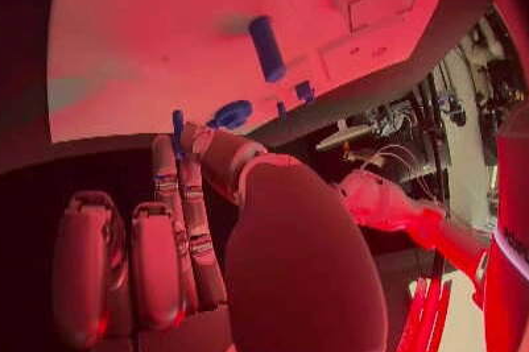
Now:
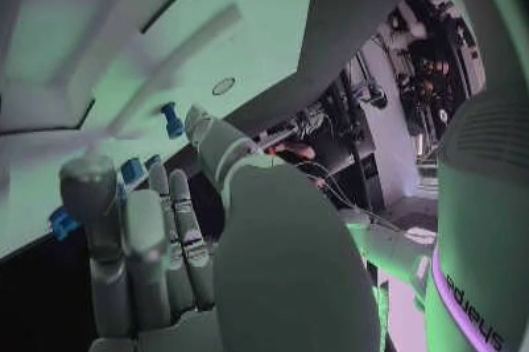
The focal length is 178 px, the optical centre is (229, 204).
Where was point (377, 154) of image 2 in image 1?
[451, 175]
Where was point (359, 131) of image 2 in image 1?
[442, 134]
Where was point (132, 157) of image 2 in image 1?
[308, 81]
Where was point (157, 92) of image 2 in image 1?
[360, 40]
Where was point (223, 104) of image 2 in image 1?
[365, 68]
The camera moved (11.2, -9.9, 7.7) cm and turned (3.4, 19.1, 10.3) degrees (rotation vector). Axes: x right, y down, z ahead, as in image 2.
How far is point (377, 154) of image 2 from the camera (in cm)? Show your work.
Same point in image 1: (451, 175)
Lens distortion: too large to triangulate
Depth by eye ≈ 220.1 cm
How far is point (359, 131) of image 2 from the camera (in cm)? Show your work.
Same point in image 1: (442, 134)
Lens distortion: too large to triangulate
Depth by eye ≈ 52.0 cm
